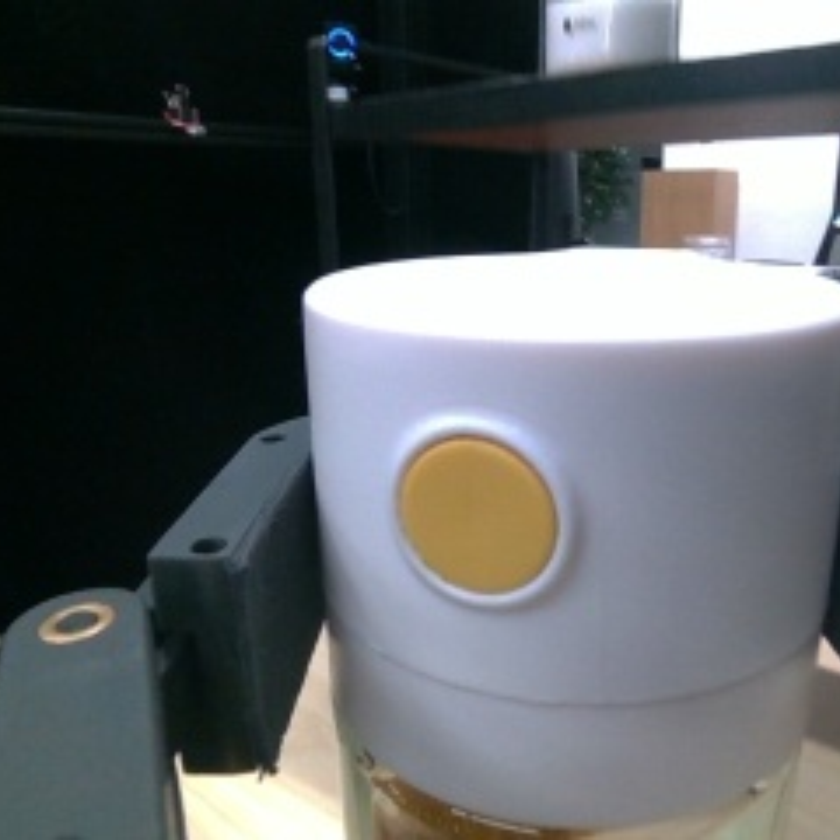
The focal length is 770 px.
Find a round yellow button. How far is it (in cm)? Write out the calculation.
Pixel: (477, 512)
Edge pixels: (400, 516), (554, 516)
Apparent size = 554 - 400 = 154 px
Actual size ≈ 1.4 cm
Distance = focal length * actual size / apparent size = 770 * 1.4 / 154 = 7.0 cm
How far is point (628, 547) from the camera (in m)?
0.067
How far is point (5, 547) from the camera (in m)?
1.216
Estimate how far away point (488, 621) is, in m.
0.071
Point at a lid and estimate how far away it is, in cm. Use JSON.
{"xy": [579, 509], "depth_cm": 6.6}
